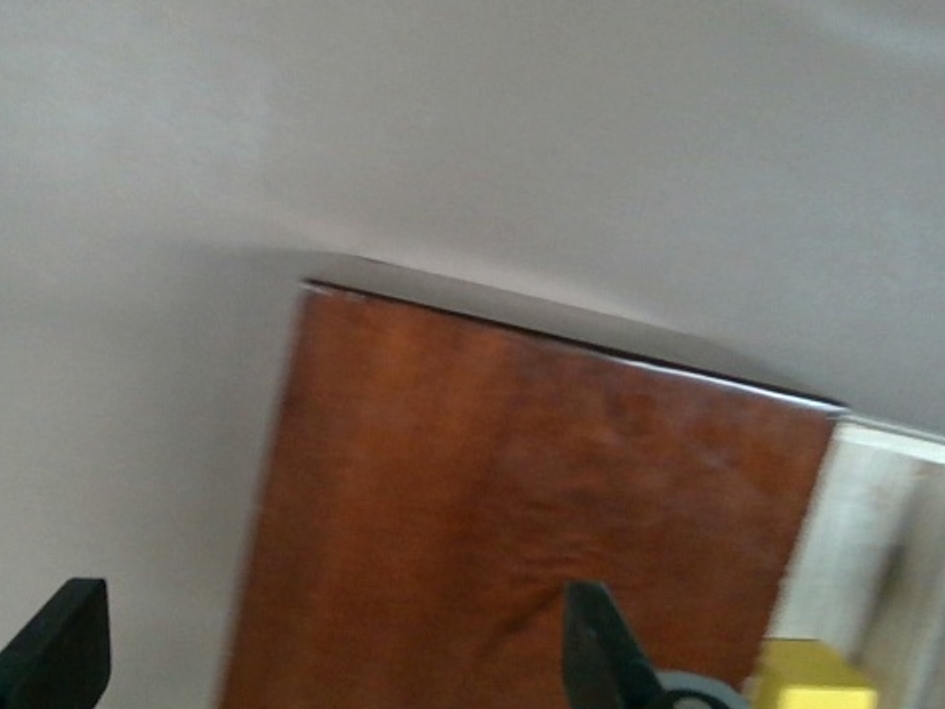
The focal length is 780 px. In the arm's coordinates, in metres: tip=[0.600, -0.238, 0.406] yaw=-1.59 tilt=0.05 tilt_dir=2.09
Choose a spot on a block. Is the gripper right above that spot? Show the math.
Block: at (814, 696)
Where the gripper would land: (380, 413)
Offset right in the picture ≈ 0.232 m
Offset up in the picture ≈ -0.171 m
Picture right, in the arm's axes = (cos(yaw), sin(yaw)) = (cos(-1.59), sin(-1.59)) = (-0.019, -1.000)
Picture up, in the arm's axes = (-sin(yaw), cos(yaw)) = (1.000, -0.019)
Move = offset right × picture right + offset up × picture up = 0.232 × (-0.019, -1.000) + (-0.171) × (1.000, -0.019) = (-0.175, -0.229) m
Goal = tip + move = (0.600, -0.238) + (-0.175, -0.229) = (0.425, -0.467) m
Distance to move = √((-0.175)² + (-0.229)²) = 0.288 m
Lined up (within 0.02 m)? 0.288 ≥ 0.02, so no
